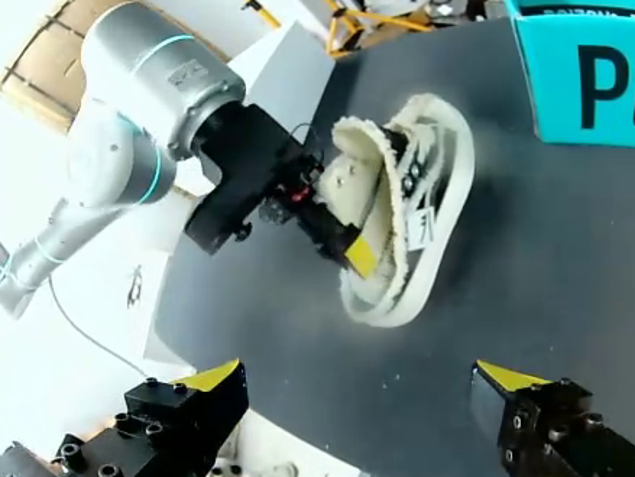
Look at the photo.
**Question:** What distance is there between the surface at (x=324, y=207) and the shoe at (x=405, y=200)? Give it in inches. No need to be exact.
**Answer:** about 3 in

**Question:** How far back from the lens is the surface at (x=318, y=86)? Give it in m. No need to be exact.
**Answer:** about 0.56 m

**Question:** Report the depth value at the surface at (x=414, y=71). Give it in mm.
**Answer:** about 423 mm

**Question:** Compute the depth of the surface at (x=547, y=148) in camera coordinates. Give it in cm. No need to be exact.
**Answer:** about 24 cm

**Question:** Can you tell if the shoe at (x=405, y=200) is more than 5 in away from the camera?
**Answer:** yes

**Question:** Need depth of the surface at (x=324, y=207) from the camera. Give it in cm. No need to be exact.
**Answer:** about 26 cm

